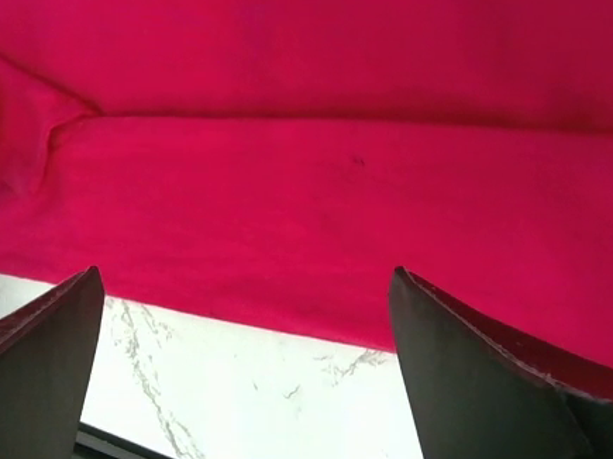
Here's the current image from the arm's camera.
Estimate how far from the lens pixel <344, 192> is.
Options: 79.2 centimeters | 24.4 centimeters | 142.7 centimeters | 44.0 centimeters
24.4 centimeters
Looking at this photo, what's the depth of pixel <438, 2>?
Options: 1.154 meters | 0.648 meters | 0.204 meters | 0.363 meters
0.204 meters
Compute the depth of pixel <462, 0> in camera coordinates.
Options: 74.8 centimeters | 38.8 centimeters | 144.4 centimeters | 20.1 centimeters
20.1 centimeters
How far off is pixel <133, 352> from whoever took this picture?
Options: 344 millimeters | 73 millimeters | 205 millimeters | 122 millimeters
344 millimeters
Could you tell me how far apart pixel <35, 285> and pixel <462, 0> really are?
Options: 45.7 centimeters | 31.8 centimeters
31.8 centimeters
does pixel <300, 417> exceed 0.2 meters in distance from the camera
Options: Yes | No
Yes
